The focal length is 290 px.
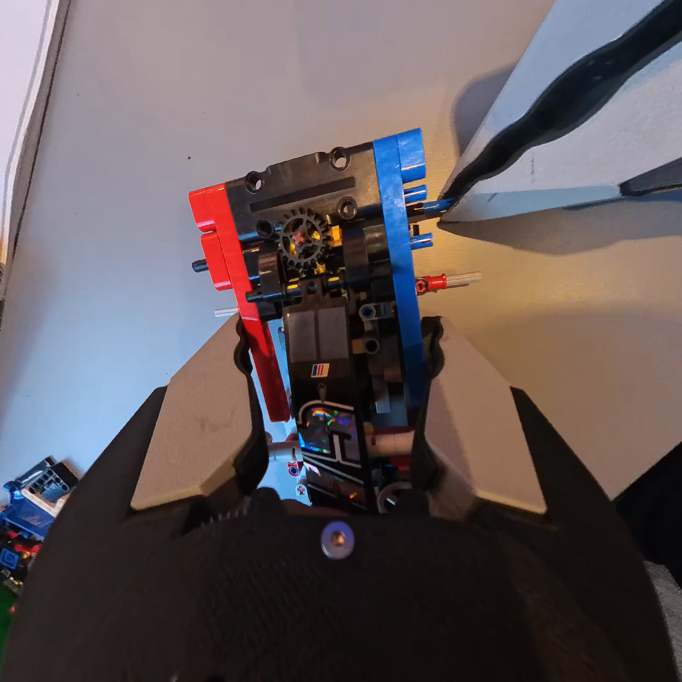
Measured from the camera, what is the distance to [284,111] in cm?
14.1

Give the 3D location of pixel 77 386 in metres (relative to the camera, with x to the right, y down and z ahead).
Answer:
(-0.191, 0.033, 0.208)

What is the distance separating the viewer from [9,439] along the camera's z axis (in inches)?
9.23

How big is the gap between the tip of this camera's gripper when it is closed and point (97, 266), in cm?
15.9

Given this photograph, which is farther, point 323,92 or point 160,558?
point 323,92

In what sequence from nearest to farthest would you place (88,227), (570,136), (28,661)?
(28,661) → (570,136) → (88,227)

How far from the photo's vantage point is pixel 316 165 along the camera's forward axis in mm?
100

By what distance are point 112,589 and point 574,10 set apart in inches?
6.69

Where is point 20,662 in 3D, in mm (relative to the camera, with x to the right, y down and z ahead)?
(-45, 46, 41)

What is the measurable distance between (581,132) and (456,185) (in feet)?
0.151

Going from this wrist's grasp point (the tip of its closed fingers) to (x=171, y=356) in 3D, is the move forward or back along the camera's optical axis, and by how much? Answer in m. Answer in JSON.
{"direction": "forward", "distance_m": 0.035}

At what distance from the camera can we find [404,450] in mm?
104

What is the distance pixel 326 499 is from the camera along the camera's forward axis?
0.346 ft

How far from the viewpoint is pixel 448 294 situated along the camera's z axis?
0.485 ft

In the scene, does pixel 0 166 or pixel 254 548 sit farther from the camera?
pixel 0 166

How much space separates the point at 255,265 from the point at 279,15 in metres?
0.121

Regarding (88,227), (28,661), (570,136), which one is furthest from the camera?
(88,227)

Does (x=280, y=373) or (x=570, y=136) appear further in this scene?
(x=280, y=373)

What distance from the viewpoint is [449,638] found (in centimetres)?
4.0

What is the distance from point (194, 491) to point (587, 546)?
0.077m

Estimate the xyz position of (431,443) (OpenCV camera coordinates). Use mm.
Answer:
(22, 25, 71)

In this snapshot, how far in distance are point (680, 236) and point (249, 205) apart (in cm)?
18.3

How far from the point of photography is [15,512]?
0.782ft

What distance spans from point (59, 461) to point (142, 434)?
24.8 centimetres

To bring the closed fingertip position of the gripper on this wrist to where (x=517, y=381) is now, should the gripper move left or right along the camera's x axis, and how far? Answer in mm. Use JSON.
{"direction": "right", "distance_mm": 94}

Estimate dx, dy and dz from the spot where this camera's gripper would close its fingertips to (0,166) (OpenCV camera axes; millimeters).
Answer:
(-199, -87, 15)

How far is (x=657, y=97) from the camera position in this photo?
0.069 metres
